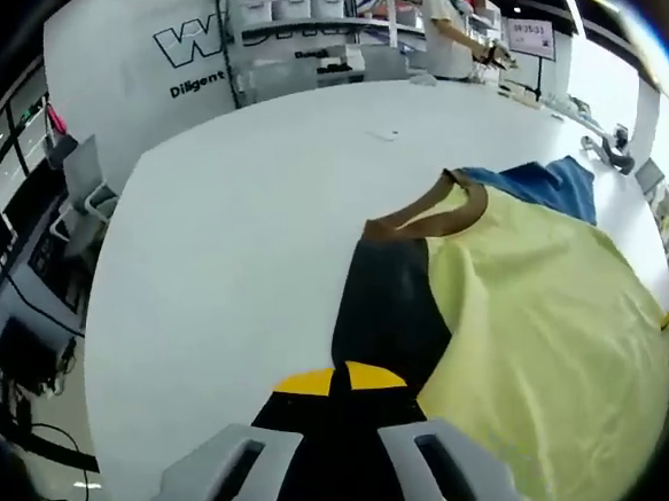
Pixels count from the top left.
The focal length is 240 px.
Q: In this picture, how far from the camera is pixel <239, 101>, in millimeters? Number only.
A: 1866
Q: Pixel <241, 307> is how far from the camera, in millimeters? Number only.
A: 156
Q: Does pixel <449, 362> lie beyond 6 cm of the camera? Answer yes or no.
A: yes
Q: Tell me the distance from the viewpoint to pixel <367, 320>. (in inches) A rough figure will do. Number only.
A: 5
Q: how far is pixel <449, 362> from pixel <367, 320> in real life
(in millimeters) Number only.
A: 53
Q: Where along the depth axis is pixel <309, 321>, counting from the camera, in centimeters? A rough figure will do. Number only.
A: 15
